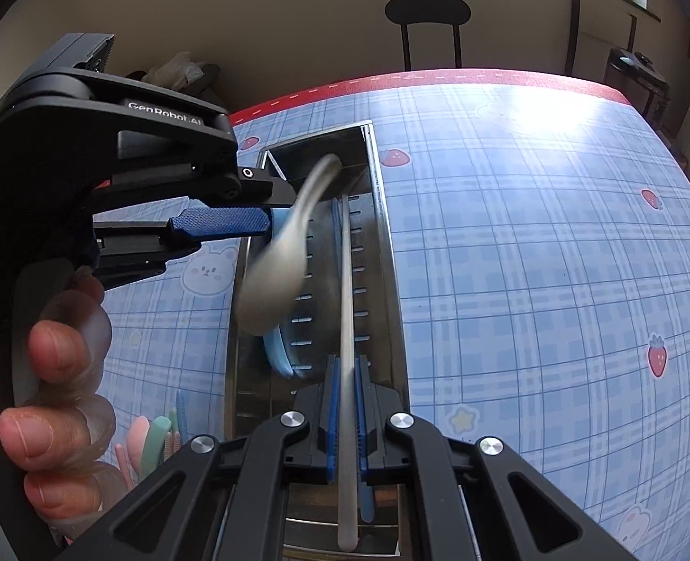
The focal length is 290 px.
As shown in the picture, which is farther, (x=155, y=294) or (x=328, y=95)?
(x=328, y=95)

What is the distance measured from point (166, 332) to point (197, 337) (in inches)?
1.62

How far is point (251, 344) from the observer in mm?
167

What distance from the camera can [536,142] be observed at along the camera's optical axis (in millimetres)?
214

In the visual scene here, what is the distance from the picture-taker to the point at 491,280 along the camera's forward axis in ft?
0.571

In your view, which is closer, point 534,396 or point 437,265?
point 534,396

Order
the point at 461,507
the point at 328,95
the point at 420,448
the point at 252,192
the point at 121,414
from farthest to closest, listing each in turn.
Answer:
the point at 328,95, the point at 121,414, the point at 252,192, the point at 420,448, the point at 461,507

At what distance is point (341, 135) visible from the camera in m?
0.218

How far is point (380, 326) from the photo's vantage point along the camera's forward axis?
177 mm

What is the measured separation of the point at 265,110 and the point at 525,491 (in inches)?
17.46

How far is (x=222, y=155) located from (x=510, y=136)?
258 mm

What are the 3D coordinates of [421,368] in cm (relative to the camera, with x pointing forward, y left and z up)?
(16.3, -4.5, -5.2)

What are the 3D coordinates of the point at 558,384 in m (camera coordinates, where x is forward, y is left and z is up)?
(0.134, -0.130, -0.062)

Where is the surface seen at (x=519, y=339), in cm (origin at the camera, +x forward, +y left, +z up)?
(15.3, -10.7, -3.6)

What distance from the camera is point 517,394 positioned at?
140 millimetres

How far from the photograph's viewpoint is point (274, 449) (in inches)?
2.62

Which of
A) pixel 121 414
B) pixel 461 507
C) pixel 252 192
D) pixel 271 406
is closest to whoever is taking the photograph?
pixel 461 507

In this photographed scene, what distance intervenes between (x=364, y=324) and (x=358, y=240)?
0.063 meters

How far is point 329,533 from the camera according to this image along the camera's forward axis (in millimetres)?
128

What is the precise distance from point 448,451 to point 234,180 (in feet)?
0.407

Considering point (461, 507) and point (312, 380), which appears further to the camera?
point (312, 380)

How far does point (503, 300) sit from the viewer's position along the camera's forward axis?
0.545 feet

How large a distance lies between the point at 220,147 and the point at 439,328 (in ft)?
0.497
